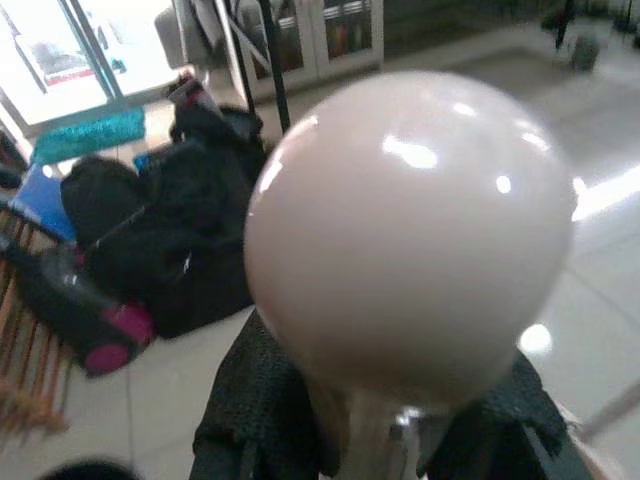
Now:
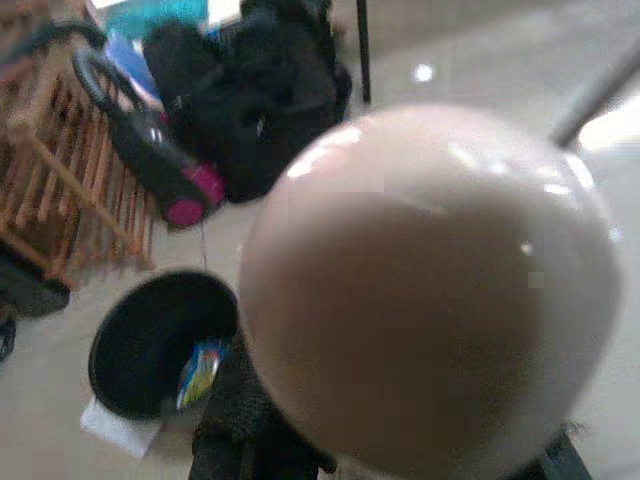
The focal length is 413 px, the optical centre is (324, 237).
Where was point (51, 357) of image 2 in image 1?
out of view
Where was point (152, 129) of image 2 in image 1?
[65, 274]
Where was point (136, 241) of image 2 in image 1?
[44, 403]
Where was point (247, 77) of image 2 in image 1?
[172, 213]
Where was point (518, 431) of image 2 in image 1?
on the gripper
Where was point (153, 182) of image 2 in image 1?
[68, 330]
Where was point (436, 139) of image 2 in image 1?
moved
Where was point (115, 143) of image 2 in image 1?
[22, 293]
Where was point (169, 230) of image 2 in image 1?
[89, 378]
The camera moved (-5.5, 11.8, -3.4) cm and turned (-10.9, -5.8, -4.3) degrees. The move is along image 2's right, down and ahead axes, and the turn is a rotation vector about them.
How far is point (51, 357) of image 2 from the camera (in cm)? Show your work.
In image 1: out of view, so can't triangulate
Depth ≈ 92.2 cm
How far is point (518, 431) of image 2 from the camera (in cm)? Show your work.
In image 1: it moves with the camera, so can't triangulate
Depth ≈ 5.4 cm
